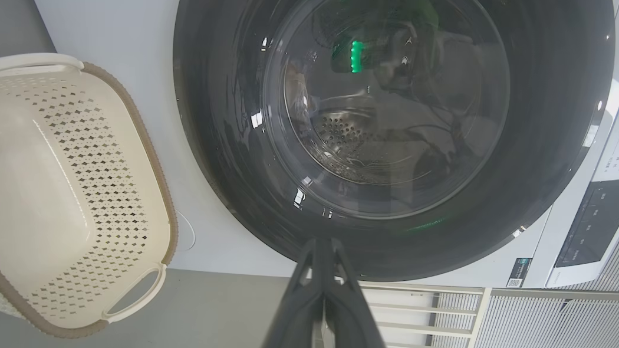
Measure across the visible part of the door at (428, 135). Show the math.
True size ≈ 43.8 cm
Edges: (187, 135), (585, 135)
Size in pixels = 585 − 187 = 398 px
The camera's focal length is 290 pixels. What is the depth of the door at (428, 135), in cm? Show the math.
Depth = focal length × true size ÷ size in pixels = 290 × 43.8 ÷ 398 = 31.9 cm
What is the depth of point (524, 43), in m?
0.27
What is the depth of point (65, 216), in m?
0.41
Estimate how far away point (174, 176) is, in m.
0.45
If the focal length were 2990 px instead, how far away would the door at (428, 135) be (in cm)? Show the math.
Depth = focal length × true size ÷ size in pixels = 2990 × 43.8 ÷ 398 = 329.1 cm
